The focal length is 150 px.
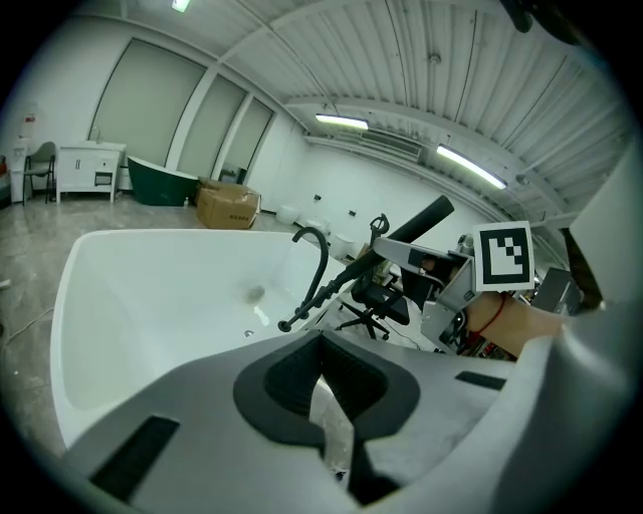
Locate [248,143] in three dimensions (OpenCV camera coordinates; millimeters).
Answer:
(-1673, -2680, 2861)

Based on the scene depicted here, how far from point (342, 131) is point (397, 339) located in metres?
4.537

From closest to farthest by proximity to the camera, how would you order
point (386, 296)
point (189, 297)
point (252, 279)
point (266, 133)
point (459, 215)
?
1. point (189, 297)
2. point (252, 279)
3. point (386, 296)
4. point (459, 215)
5. point (266, 133)

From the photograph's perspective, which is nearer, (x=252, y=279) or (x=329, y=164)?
(x=252, y=279)

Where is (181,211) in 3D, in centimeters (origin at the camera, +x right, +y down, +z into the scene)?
(-223.8, -74.6, 188.7)

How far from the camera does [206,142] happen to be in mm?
2156

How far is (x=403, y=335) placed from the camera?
69.63 inches

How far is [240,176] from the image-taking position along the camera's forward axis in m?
3.249

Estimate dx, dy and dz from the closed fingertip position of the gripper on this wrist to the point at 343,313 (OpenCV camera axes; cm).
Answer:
(24.8, 58.4, 153.7)

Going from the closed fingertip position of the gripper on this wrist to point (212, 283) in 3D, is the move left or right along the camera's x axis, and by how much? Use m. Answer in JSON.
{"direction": "left", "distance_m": 0.683}

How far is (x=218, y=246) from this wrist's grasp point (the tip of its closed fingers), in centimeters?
92.8

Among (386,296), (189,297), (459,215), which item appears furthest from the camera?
(459,215)

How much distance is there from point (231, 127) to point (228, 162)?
75.5 cm

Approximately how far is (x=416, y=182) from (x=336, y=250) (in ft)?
8.027

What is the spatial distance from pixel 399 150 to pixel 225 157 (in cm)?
359.7

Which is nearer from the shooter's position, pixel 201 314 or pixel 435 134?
pixel 201 314

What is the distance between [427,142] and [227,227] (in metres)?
3.762

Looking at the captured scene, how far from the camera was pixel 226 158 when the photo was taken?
2690 millimetres

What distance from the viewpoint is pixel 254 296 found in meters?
1.089

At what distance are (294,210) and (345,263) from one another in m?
1.964

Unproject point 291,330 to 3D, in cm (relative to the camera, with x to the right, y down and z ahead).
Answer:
(-8.9, 23.0, 44.4)

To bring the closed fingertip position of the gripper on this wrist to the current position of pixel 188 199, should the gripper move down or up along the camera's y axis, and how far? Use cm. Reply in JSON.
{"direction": "up", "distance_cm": 101.7}

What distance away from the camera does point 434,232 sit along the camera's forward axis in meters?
2.844

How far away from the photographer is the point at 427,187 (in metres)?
2.810

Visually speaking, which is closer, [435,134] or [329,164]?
[435,134]

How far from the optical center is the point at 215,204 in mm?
1762

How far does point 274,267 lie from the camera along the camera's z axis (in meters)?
1.286
